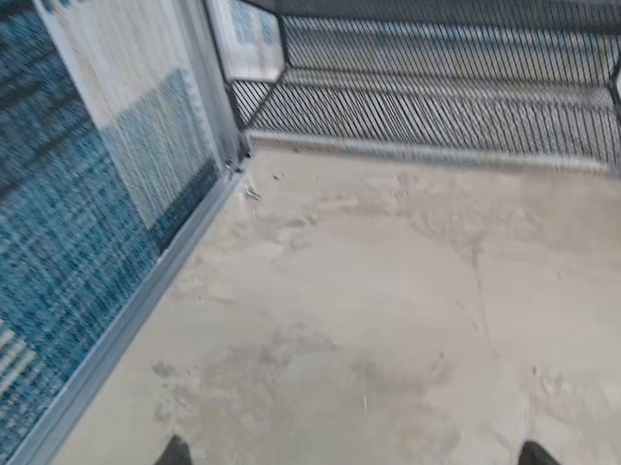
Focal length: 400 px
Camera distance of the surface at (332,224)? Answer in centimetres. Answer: About 38.4 centimetres.
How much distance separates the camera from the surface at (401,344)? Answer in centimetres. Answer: About 28.4 centimetres.
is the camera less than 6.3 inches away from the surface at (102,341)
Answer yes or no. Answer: No.
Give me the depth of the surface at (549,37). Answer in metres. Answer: About 0.334 metres.
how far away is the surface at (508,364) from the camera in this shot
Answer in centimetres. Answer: About 26.0 centimetres.
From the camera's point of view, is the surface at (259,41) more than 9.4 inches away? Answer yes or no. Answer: Yes.
